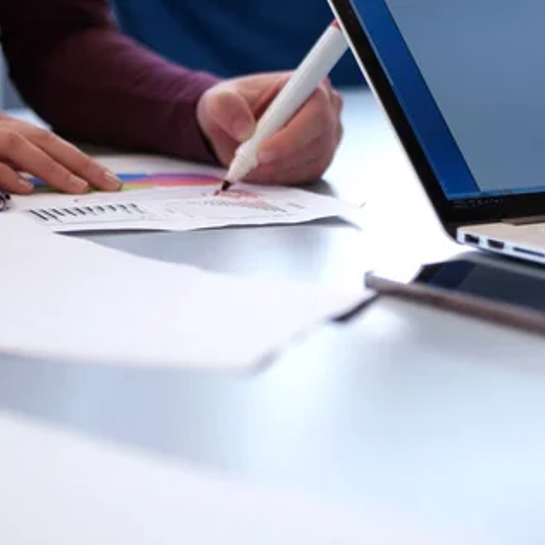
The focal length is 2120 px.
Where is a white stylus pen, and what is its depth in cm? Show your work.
Position in the image: (290, 99)
Opposite edges: (225, 188), (340, 30)
Span in pixels = √((340 − 225)² + (188 − 30)²) = 195 px
Actual span ≈ 13.4 cm
Distance from the camera = focal length × actual span ÷ span in pixels = 2120 × 13.4 ÷ 195 = 145.7 cm
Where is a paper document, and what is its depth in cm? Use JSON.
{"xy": [164, 200], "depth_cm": 137.1}
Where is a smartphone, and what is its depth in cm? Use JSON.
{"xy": [514, 297], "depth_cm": 106.6}
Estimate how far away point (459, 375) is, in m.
0.967
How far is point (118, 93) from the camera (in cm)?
166.1
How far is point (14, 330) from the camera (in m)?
1.016
